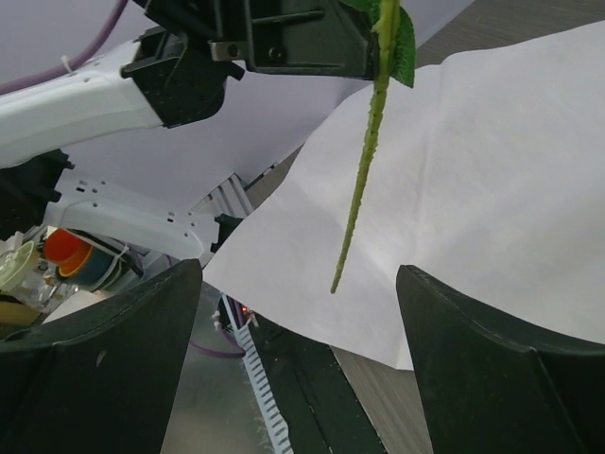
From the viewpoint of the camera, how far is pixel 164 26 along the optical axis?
251 mm

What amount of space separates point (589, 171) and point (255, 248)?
432 millimetres

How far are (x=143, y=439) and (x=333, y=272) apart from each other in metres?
0.46

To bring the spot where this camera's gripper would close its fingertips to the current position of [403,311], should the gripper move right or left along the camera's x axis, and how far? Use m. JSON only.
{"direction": "right", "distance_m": 0.041}

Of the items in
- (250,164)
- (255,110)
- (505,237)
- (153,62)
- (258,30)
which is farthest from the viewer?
(250,164)

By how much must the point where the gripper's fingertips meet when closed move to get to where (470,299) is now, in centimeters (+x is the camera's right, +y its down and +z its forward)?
(4.8, 0.2, -4.8)

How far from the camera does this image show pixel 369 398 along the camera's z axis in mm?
444

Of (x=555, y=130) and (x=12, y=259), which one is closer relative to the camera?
(x=555, y=130)

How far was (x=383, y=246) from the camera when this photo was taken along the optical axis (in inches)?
21.35

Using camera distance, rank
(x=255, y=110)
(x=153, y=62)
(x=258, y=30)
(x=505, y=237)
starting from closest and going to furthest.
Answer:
(x=258, y=30) < (x=153, y=62) < (x=505, y=237) < (x=255, y=110)

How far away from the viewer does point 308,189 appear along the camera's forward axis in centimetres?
68.4

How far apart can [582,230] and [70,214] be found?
1.896ft

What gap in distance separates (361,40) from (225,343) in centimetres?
55.0

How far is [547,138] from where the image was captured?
49.8 centimetres

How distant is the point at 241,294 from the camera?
462 millimetres

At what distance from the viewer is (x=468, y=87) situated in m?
0.61

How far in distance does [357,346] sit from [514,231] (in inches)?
9.50

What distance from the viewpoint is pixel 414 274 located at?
0.13 meters

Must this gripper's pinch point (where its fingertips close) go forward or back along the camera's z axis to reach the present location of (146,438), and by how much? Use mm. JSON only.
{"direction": "back", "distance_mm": 49}

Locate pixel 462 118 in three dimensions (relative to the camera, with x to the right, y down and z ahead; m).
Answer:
(0.253, -0.172, 0.587)

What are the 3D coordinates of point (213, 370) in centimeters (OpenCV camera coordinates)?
(-14.4, 22.8, 58.4)

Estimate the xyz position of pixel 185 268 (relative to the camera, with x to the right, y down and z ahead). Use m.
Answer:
(-0.043, 0.015, 0.134)

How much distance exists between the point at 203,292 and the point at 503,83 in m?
0.62

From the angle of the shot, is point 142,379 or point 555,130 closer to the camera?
point 142,379

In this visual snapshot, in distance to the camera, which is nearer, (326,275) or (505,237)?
(505,237)

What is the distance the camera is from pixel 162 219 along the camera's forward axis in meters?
0.46

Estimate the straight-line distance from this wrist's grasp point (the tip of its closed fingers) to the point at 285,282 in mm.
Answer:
357
